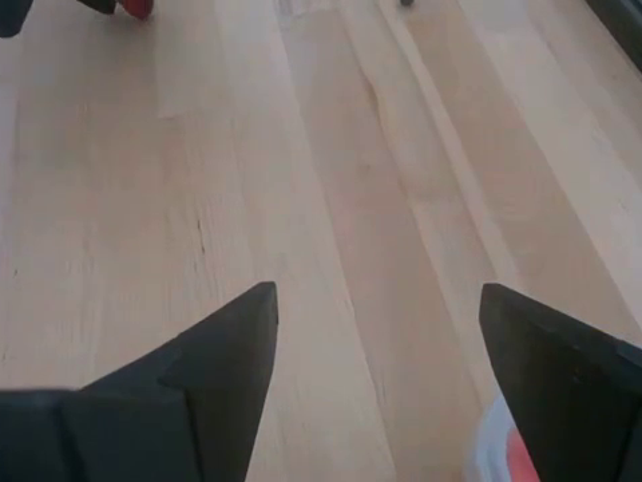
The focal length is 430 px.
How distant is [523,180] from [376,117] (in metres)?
0.098

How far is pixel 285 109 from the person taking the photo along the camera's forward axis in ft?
0.928

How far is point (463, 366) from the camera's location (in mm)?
207

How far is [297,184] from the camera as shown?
10.10 inches

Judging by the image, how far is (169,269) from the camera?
0.233 metres

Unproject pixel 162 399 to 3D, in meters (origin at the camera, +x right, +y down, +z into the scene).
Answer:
(-0.021, 0.021, 0.057)

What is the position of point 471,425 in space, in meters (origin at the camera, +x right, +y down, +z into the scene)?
(0.069, 0.084, 0.195)

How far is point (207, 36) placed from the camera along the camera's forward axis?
0.314 metres

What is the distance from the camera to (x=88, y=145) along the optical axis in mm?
272

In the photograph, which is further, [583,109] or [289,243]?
[583,109]

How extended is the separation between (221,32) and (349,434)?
0.281 metres

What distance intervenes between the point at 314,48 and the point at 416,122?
9.5cm

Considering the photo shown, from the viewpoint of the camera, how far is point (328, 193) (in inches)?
9.97

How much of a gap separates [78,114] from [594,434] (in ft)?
1.038

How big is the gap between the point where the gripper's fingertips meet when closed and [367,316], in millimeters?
113

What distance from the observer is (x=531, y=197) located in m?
0.249

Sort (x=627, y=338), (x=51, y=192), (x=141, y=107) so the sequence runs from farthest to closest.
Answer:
1. (x=141, y=107)
2. (x=51, y=192)
3. (x=627, y=338)

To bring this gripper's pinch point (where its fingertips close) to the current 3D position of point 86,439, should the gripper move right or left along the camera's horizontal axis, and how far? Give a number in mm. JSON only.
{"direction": "left", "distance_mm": 36}

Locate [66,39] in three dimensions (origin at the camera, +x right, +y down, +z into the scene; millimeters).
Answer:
(-184, -145, 315)

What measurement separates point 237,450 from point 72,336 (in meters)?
0.171

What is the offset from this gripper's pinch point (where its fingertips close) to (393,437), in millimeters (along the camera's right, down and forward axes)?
(19, 70, 85)

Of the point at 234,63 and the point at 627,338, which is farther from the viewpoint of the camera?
the point at 234,63

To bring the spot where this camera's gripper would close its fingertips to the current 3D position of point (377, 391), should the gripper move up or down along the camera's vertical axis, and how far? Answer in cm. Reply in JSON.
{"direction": "down", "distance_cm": 5.2}

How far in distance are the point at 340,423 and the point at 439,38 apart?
26.8 cm

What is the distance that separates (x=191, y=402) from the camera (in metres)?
0.064

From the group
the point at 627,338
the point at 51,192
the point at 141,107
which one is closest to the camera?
the point at 627,338

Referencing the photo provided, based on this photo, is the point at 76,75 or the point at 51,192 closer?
the point at 51,192
